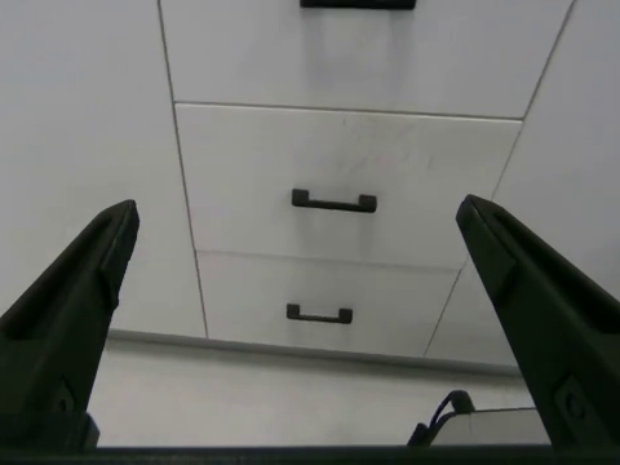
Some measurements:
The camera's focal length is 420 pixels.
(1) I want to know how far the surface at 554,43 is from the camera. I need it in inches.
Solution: 15.9
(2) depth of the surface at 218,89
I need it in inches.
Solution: 17.1
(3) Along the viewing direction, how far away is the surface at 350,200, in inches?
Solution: 20.2
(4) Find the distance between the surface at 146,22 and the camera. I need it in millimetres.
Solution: 395
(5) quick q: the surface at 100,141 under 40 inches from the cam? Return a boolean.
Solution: true
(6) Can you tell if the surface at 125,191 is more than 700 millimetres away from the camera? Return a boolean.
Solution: false
